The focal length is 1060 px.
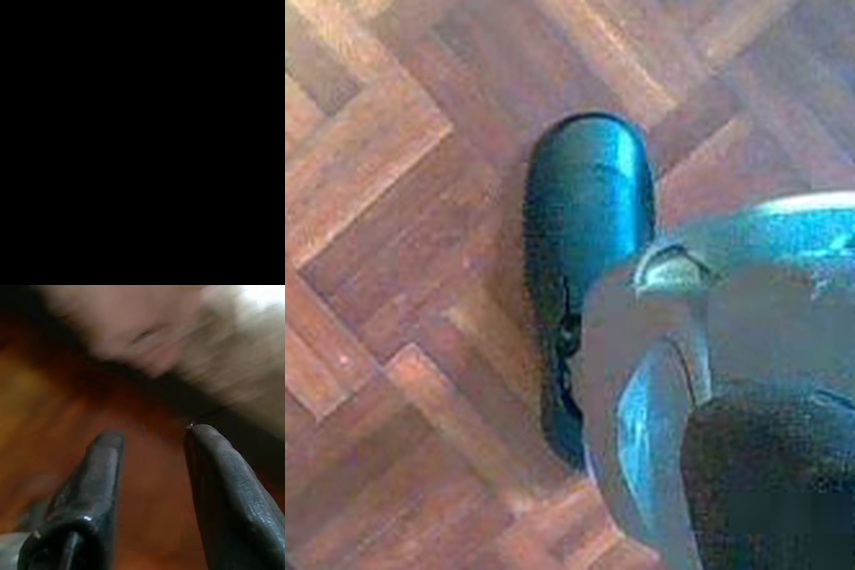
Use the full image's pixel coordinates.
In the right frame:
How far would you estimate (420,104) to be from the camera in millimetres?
624

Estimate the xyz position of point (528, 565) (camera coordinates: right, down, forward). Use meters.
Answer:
(-0.027, 0.182, 0.673)

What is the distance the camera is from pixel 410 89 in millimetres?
623

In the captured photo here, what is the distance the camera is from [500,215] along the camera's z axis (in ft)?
2.095

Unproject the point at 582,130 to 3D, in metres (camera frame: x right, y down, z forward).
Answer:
(0.005, -0.089, 0.622)

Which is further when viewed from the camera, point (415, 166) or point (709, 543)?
point (415, 166)

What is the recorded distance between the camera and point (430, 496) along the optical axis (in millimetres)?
660

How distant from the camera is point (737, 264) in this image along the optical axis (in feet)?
0.911

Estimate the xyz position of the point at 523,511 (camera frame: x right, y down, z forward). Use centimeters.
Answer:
(-3.1, 14.5, 66.7)

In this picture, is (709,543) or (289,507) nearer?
(709,543)

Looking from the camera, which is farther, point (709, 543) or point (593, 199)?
point (593, 199)

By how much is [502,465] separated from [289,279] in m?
0.179

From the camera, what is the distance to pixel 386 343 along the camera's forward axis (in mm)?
643

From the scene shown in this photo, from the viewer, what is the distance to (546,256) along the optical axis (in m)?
0.614

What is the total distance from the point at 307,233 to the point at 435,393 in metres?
0.128

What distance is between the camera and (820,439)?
8.7 centimetres

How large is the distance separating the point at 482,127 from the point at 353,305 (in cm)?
13.3

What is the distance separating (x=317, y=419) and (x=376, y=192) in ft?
0.488

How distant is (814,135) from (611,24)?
0.135 m

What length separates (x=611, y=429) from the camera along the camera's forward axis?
325mm

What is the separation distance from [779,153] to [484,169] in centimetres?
17.1
